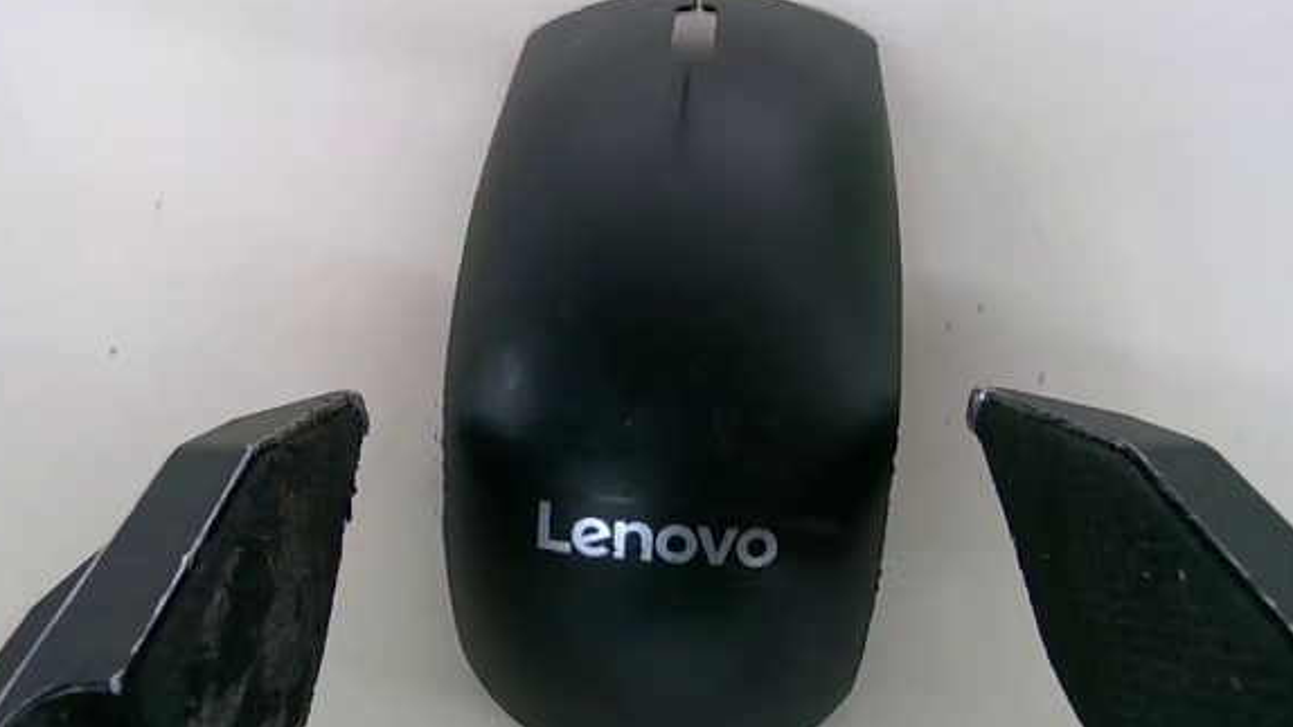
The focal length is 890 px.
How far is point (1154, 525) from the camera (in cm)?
6.8
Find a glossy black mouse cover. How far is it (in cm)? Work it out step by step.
Location: (674, 365)
Opposite edges: (447, 369), (897, 392)
Size in the image = sqrt((897 - 447)^2 + (392 - 369)^2) = 451 px
Actual size ≈ 5.2 cm
Depth = focal length * actual size / size in the image = 890 * 5.2 / 451 = 10.3 cm
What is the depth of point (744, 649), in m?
0.094
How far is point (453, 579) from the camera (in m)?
0.105
